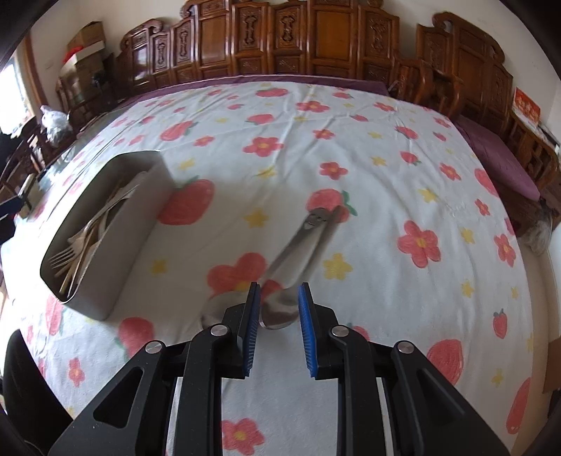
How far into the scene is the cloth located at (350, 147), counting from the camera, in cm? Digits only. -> 28.8
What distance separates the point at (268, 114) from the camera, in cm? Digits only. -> 36.2
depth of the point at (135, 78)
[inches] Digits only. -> 42.7
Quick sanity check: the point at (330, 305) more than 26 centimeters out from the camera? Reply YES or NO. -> NO.
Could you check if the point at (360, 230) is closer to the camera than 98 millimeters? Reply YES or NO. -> NO.
